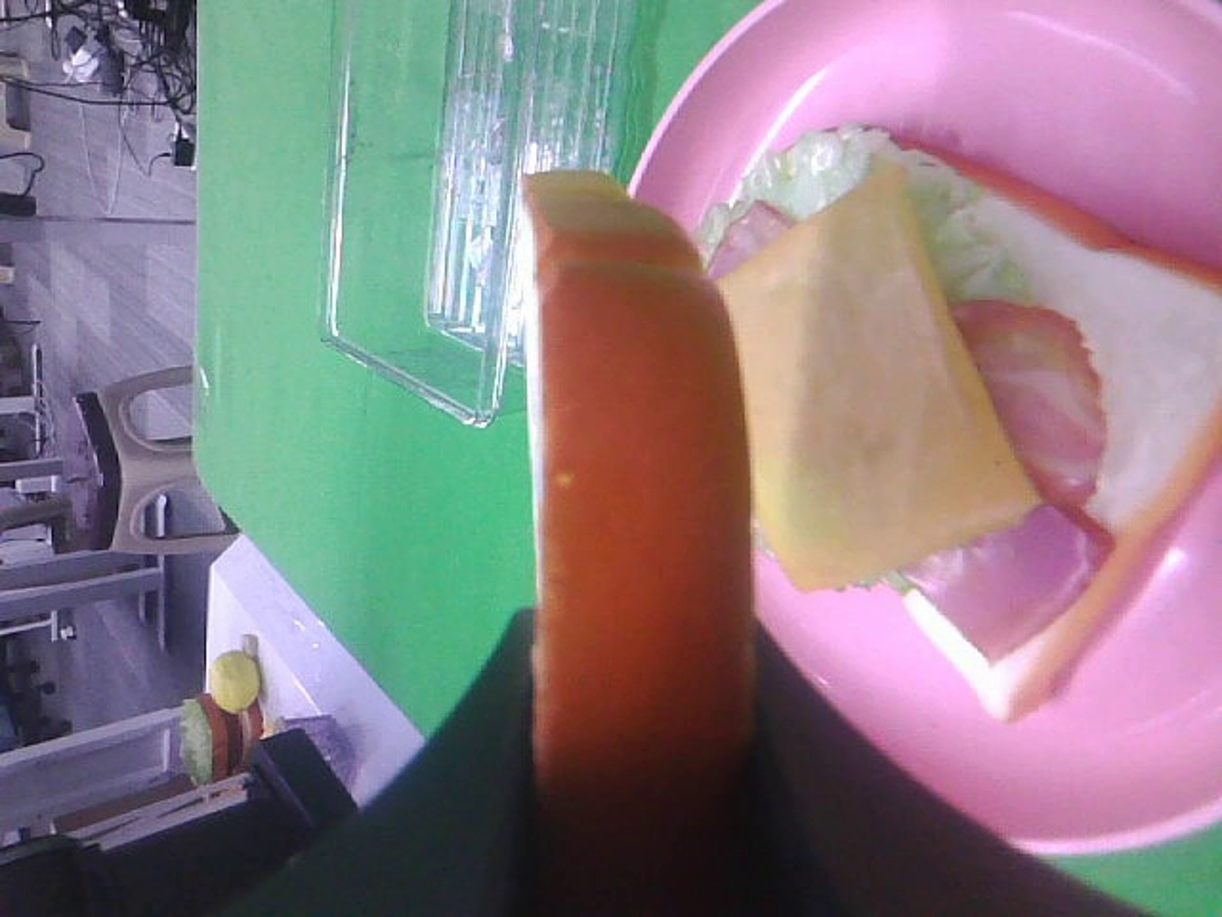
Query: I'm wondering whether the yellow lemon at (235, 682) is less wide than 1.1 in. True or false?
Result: False.
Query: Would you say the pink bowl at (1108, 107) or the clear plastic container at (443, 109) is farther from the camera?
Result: The clear plastic container.
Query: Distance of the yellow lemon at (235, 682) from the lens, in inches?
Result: Approx. 52.1 in.
